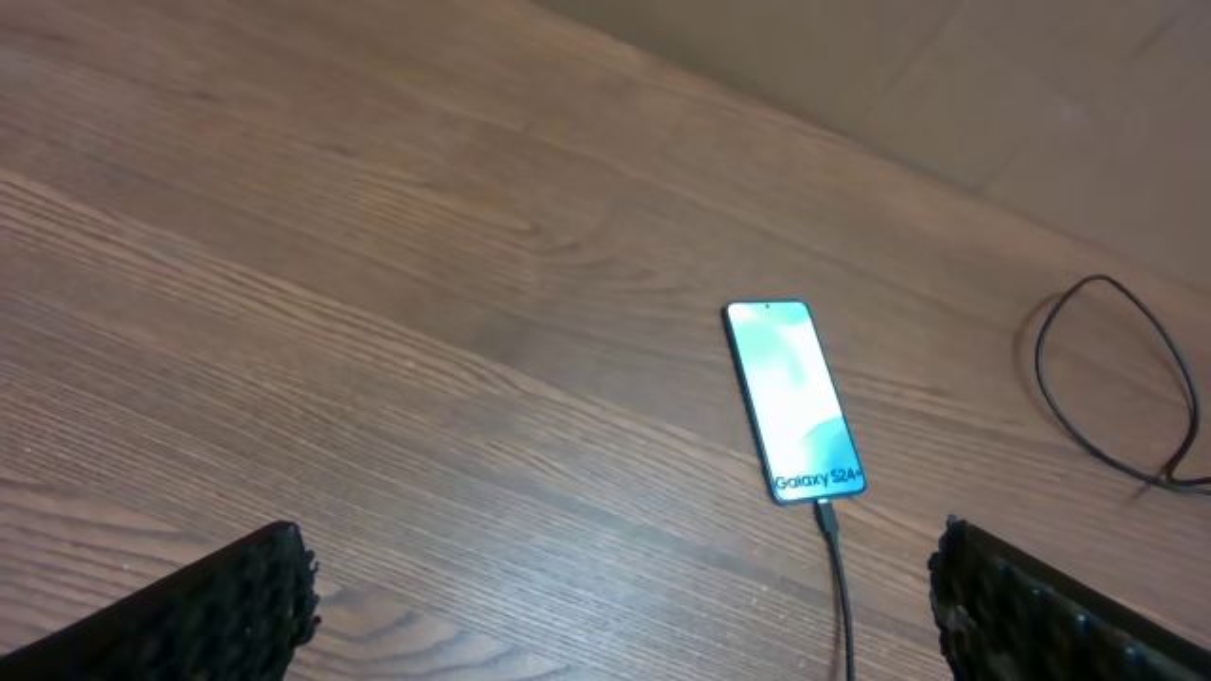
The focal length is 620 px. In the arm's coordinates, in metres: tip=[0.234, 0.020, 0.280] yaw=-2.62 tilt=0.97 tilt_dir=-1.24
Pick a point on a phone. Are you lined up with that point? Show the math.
Phone: pixel (801, 426)
Where the gripper would land if it went straight down: (467, 635)
Error right in the image ≈ 0.225 m
Error up in the image ≈ 0.142 m
Image right, in the arm's axes = (cos(yaw), sin(yaw)) = (cos(-2.62), sin(-2.62)) = (-0.867, -0.498)
Image up, in the arm's axes = (-sin(yaw), cos(yaw)) = (0.498, -0.867)
Move = error right · image right + error up · image up = 0.225 · (-0.867, -0.498) + 0.142 · (0.498, -0.867) = (-0.124, -0.235) m
Target = tip + move = (0.234, 0.020) + (-0.124, -0.235) = (0.110, -0.215) m
Distance to move = √((-0.124)² + (-0.235)²) = 0.266 m
Lined up (within 0.02 m)? 0.266 ≥ 0.02, so no
